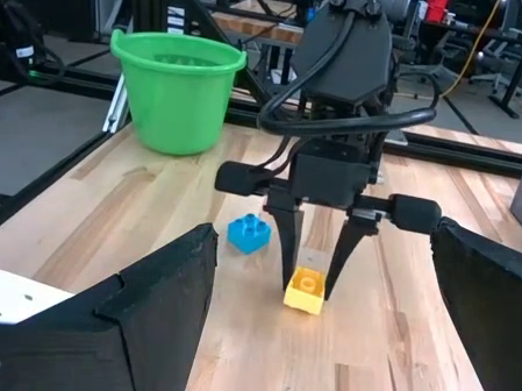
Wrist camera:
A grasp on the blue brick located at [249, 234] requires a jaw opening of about 1.7 inches.
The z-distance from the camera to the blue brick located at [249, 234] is 14.6 inches.
